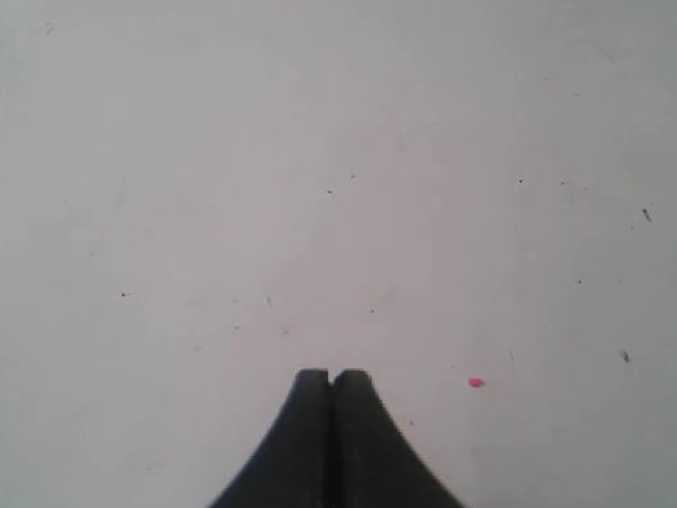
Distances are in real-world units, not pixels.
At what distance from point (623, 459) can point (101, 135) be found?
11.65 inches

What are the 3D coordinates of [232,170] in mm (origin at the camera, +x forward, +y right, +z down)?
(333, -54, -43)

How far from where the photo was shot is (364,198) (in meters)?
0.313

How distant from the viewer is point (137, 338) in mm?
274

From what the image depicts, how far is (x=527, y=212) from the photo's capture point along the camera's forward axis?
0.981 feet

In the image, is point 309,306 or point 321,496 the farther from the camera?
point 309,306

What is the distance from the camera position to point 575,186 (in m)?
0.308

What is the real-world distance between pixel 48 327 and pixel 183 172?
0.331ft

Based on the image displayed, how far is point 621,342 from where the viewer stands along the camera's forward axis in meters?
0.254

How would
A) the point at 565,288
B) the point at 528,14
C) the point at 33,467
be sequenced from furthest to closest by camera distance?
the point at 528,14, the point at 565,288, the point at 33,467

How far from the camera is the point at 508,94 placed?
1.162 ft

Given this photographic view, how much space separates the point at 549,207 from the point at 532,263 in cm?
3.5

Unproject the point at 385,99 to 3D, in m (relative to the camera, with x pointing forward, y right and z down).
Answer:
(0.359, 0.026, -0.085)

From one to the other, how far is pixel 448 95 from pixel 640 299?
151mm

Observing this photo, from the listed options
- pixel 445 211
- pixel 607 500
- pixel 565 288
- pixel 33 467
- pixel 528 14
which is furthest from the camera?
pixel 528 14

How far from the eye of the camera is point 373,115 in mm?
351

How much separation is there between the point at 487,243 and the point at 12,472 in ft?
0.685

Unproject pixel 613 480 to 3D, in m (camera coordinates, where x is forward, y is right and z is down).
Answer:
(0.223, 0.091, 0.075)

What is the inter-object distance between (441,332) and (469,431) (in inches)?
1.63

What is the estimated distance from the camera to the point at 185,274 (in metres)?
0.293

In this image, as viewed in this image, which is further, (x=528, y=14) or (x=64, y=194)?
(x=528, y=14)

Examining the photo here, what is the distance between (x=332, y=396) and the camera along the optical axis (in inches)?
4.11
